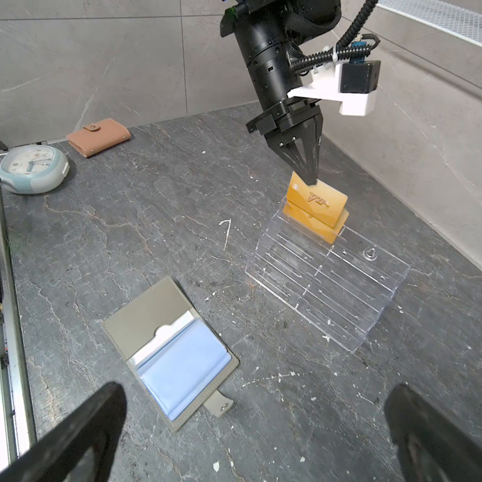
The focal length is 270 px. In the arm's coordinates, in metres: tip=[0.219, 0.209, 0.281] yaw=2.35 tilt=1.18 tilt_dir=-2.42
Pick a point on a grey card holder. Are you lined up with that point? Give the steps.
Grey card holder: pixel (179, 358)
Where the gripper would land if lowered straight down: (222, 458)
Error right in the picture ≈ -0.066 m
Error up in the picture ≈ 0.094 m
Picture right, in the arm's axes = (cos(yaw), sin(yaw)) = (cos(2.35), sin(2.35)) = (-0.703, 0.711)
Picture up, in the arm's axes = (-sin(yaw), cos(yaw)) = (-0.711, -0.703)
Move = error right × picture right + error up × picture up = -0.066 × (-0.703, 0.711) + 0.094 × (-0.711, -0.703) = (-0.020, -0.113) m
Target = tip + move = (0.219, 0.209) + (-0.020, -0.113) = (0.199, 0.096) m
Distance to move = √((-0.020)² + (-0.113)²) = 0.115 m
Lined up (within 0.02 m)? 0.115 ≥ 0.02, so no
